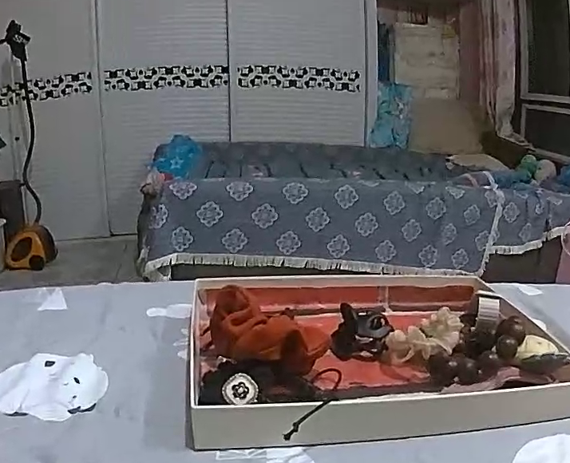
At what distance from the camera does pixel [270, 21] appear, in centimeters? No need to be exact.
338 cm
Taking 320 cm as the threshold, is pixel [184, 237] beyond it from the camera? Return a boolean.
False
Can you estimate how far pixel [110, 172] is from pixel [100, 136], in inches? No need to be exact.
11 in
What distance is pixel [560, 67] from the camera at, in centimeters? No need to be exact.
297 cm
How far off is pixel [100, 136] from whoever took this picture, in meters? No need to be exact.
3.34 m
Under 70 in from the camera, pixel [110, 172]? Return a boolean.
False
